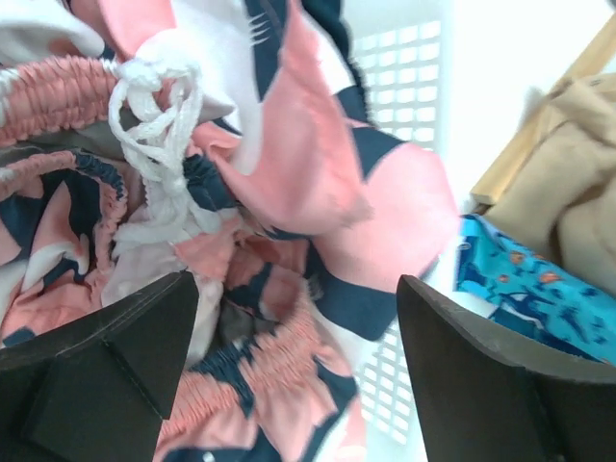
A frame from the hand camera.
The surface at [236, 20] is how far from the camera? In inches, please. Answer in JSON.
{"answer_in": 6.2}
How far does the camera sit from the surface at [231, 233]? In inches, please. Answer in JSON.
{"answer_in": 7.5}
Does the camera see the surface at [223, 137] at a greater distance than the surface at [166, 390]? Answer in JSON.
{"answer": true}
